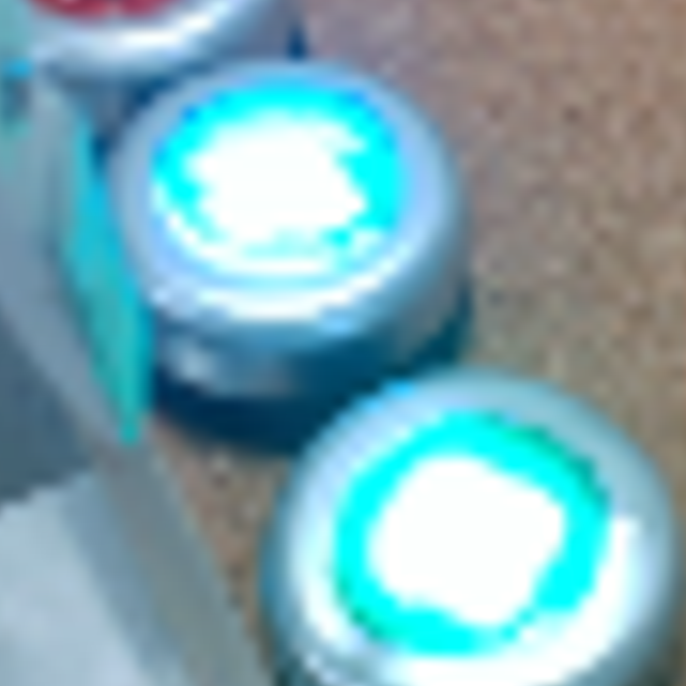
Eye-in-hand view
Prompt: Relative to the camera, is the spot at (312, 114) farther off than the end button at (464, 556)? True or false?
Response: True.

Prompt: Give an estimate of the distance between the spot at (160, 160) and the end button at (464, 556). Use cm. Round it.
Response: Approx. 10 centimetres.

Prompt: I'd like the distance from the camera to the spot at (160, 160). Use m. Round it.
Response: Approx. 0.29 metres.

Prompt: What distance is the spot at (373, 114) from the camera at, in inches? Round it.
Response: Approx. 12 inches.

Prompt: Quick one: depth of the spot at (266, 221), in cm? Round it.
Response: Approx. 28 centimetres.

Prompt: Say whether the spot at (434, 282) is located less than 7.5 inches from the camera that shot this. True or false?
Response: False.

